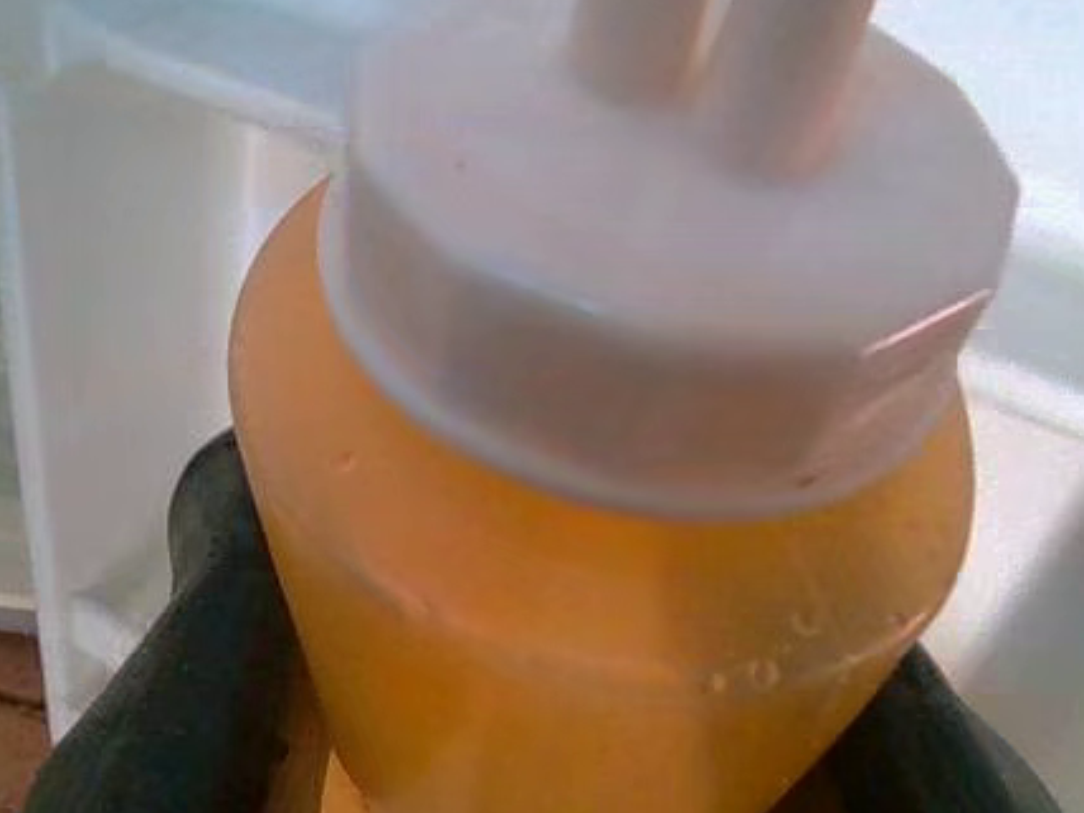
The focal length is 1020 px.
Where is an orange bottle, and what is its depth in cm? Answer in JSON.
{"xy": [606, 647], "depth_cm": 5.3}
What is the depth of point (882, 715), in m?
0.06
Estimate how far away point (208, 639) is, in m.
0.06
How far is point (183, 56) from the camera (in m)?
0.24
